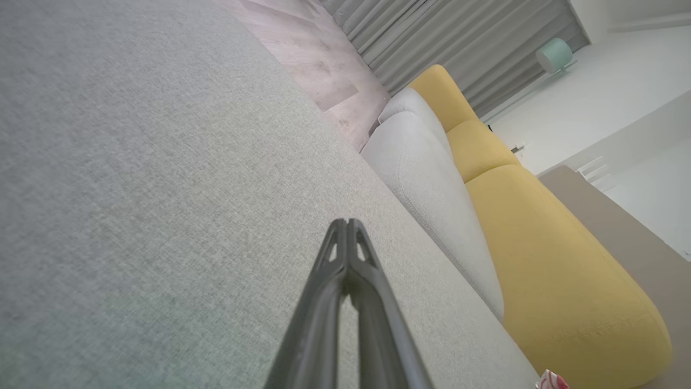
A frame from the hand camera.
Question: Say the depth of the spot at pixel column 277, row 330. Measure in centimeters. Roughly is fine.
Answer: 15 centimeters.

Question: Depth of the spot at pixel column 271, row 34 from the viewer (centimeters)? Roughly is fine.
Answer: 140 centimeters.

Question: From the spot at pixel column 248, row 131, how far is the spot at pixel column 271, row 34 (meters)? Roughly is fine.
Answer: 1.50 meters.

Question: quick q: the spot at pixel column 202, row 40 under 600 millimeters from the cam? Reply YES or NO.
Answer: YES.

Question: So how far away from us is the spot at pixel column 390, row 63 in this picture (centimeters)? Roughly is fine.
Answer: 330 centimeters.

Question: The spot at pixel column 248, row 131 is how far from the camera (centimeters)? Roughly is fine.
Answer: 22 centimeters.

